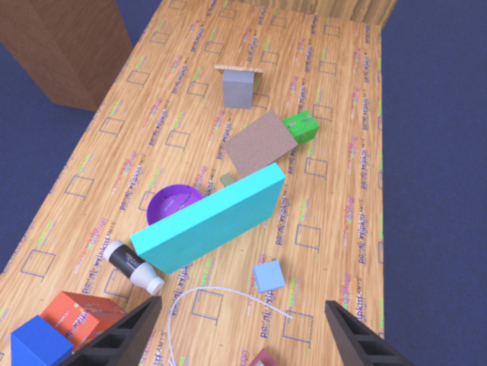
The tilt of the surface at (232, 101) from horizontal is 90°.
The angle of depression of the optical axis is 64°.
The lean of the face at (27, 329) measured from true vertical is 50°.
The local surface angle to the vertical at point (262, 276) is 90°.
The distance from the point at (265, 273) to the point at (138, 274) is 23.0 centimetres.
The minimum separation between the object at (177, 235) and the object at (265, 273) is 7.4 centimetres.
